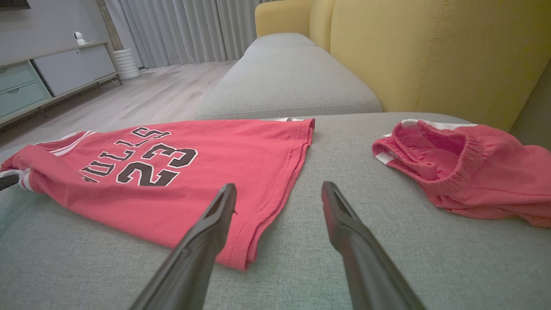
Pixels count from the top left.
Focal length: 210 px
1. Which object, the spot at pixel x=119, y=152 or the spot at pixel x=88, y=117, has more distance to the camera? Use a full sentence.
When the spot at pixel x=119, y=152 and the spot at pixel x=88, y=117 are compared by camera distance, the farther is the spot at pixel x=88, y=117.
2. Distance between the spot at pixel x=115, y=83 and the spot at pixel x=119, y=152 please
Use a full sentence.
The segment joining the spot at pixel x=115, y=83 and the spot at pixel x=119, y=152 has a length of 3.35 m.
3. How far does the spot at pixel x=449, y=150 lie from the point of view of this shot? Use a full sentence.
The spot at pixel x=449, y=150 lies at roughly 0.23 m from the camera.
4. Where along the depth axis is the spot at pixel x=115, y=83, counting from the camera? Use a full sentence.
Seen from the camera, the spot at pixel x=115, y=83 lies at a depth of 2.79 m.
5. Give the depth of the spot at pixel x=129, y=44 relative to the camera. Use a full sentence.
The range from the camera to the spot at pixel x=129, y=44 is 3.19 m.
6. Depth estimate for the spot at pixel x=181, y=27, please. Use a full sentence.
The camera's distance to the spot at pixel x=181, y=27 comes out to 3.19 m.
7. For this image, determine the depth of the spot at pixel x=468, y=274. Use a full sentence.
The z-distance from the camera to the spot at pixel x=468, y=274 is 0.16 m.
